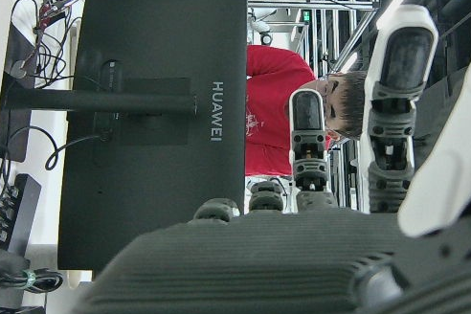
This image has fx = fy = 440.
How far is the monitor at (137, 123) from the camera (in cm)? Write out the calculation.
Actual span ≈ 32.2 cm
Edges: (68, 122), (243, 125)
Span in pixels = √((243 − 68)² + (125 − 122)²) = 175 px
Depth = focal length × actual span / span in pixels = 440 × 32.2 / 175 = 81.0 cm
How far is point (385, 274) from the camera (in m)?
0.094
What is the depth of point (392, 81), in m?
0.170
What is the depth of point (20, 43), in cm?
76.0
